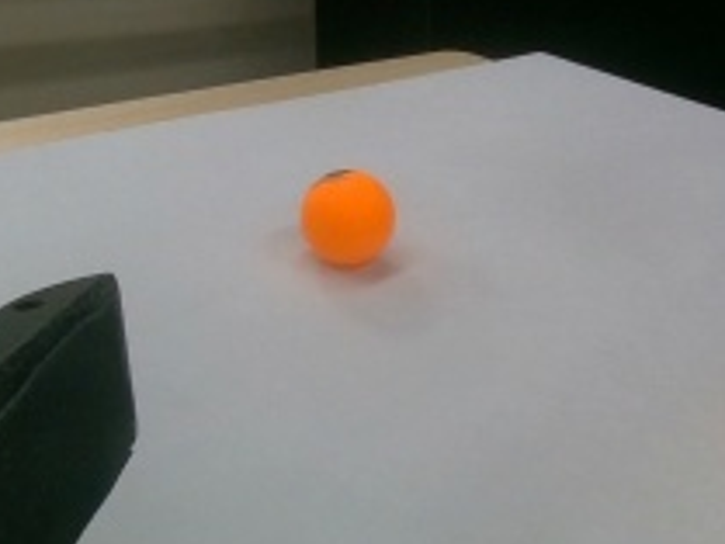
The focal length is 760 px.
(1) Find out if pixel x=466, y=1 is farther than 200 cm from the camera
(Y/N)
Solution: N.
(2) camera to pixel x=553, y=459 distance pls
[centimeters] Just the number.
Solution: 23.2
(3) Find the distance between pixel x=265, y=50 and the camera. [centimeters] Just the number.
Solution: 180.7
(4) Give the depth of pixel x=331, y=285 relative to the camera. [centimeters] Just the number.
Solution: 31.2
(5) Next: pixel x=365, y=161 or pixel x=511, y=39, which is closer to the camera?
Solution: pixel x=365, y=161
